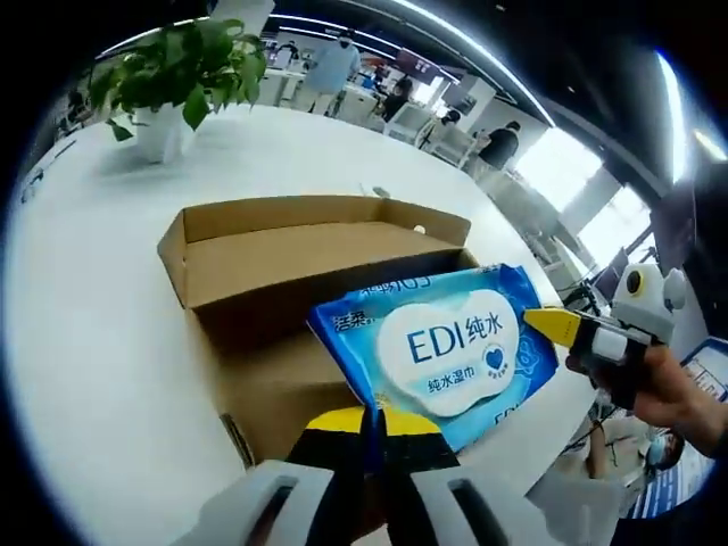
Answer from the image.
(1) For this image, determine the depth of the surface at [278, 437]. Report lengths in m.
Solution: 0.157 metres
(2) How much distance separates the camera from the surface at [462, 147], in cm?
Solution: 254.1 centimetres
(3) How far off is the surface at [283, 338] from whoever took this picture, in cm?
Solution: 20.9 centimetres
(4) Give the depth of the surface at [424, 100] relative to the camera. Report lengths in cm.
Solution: 354.7 centimetres
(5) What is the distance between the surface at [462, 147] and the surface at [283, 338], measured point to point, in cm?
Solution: 330.2 centimetres
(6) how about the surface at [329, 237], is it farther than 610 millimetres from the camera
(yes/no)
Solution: no
